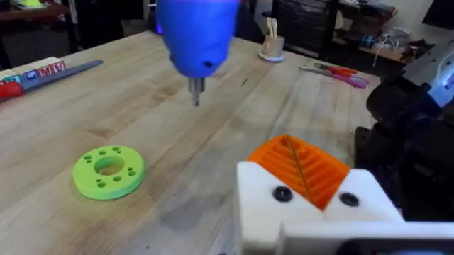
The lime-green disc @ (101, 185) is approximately 88 mm in width.
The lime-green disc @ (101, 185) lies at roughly 326 mm from the camera.
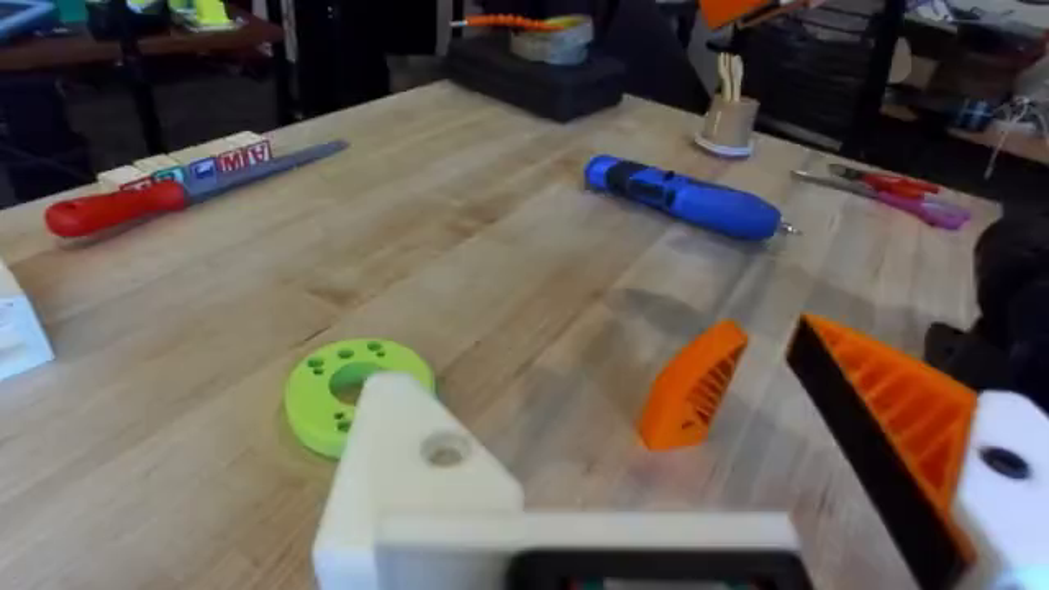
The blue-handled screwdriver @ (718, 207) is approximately 41 mm in width.
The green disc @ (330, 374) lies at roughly 367 mm from the camera.
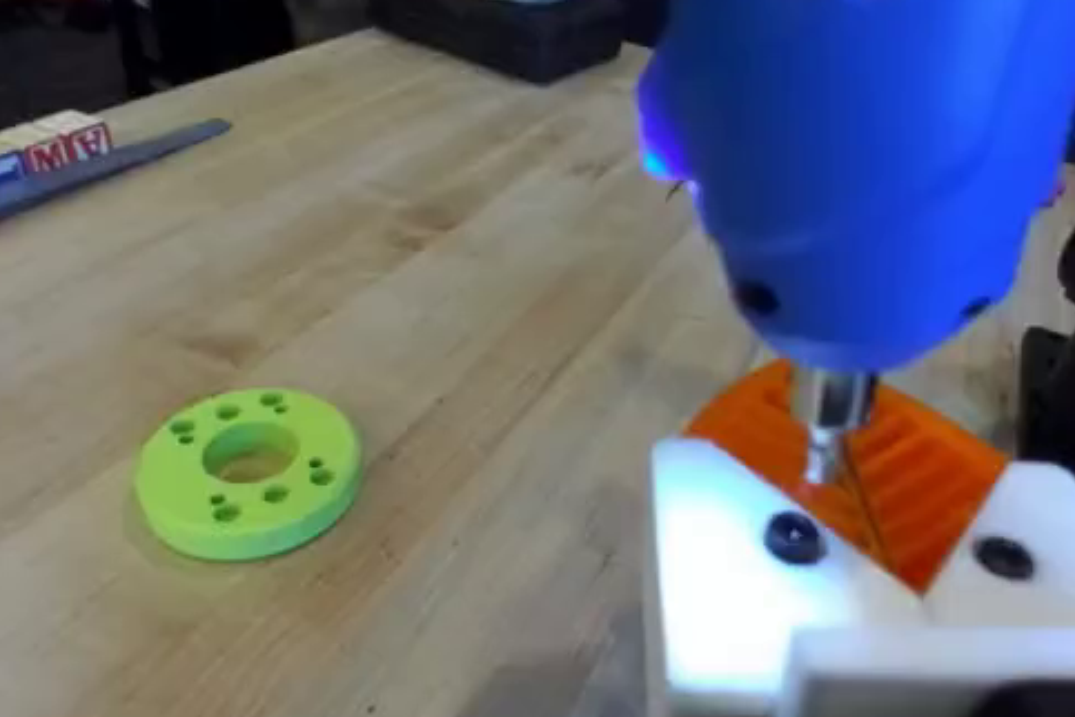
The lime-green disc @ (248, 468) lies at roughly 360 mm from the camera.
